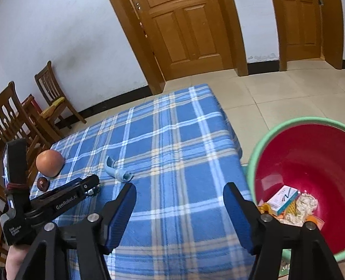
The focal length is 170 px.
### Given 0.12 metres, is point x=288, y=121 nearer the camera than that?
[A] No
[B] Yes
A

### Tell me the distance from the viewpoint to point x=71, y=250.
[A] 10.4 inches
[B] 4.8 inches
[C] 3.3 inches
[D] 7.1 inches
D

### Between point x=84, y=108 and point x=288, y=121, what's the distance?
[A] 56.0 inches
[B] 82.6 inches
B

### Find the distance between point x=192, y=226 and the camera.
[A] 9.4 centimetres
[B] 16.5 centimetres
B

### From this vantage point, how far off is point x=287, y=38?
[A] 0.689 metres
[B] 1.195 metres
B

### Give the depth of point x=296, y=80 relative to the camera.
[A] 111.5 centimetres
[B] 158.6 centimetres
A

